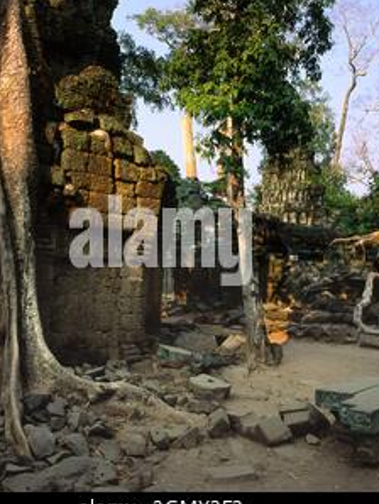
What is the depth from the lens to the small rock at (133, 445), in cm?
372.4
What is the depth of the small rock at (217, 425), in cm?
410.9
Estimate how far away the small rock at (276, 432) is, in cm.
393.6
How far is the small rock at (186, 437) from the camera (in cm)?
387.5
